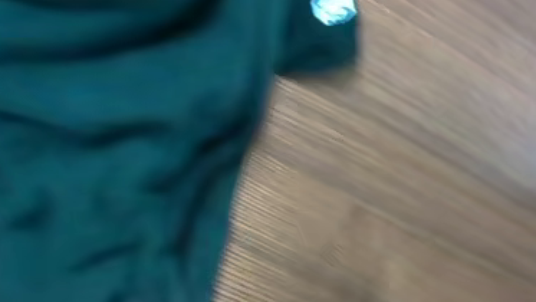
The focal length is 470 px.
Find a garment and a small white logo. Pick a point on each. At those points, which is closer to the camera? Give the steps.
Garment: at (32, 81), depth ≈ 15.9 cm
Small white logo: at (332, 2), depth ≈ 23.9 cm
Comparison: 15.9 < 23.9
Closer to the camera: garment
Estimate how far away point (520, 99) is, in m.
0.294
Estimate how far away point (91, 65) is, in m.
0.170
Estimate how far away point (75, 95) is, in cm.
16.4
